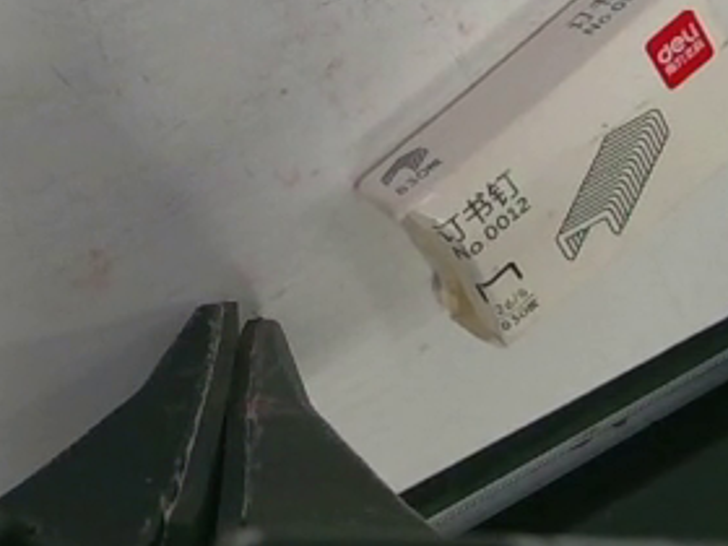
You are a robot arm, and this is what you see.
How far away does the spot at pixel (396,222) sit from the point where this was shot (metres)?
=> 0.142 m
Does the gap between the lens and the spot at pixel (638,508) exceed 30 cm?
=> no
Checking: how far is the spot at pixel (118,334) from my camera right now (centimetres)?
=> 14.4 cm
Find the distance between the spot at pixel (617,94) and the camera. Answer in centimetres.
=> 14.0 cm
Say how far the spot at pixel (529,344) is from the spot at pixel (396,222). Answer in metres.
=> 0.048 m
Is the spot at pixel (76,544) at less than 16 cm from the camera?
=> yes
